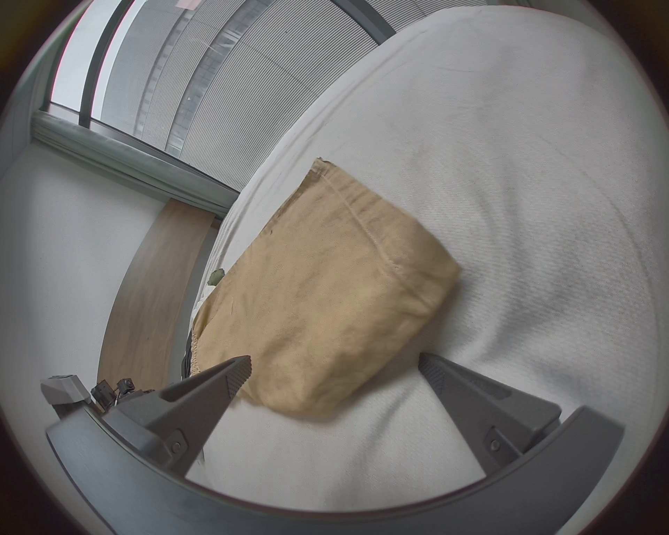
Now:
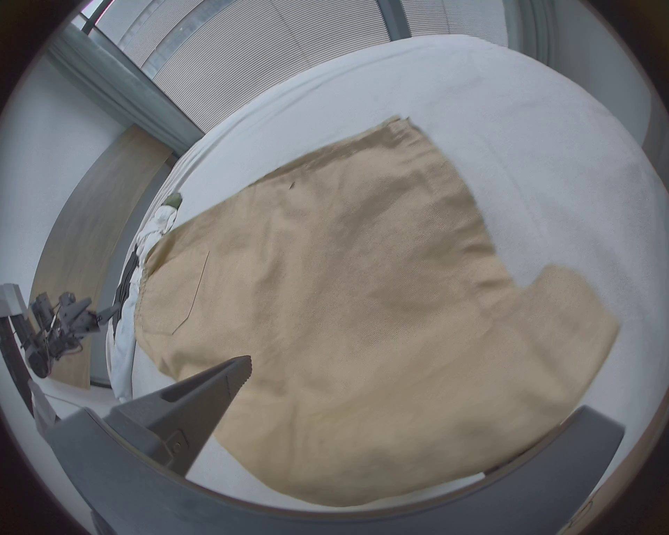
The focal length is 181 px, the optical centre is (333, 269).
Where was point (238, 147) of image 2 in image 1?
[260, 220]
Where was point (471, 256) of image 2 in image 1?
moved
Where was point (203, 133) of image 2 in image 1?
[237, 194]
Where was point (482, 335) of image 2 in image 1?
moved
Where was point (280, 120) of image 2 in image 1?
[291, 181]
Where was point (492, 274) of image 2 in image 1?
moved
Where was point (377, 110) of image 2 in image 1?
[398, 146]
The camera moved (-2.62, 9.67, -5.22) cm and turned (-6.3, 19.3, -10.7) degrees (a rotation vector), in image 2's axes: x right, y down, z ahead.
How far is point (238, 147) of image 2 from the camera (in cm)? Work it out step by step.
In image 1: (260, 220)
Lens distortion: too large to triangulate
Estimated depth ≈ 33.7 cm
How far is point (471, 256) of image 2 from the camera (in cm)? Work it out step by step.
In image 1: it moved, so can't triangulate
Estimated depth ≈ 8.3 cm
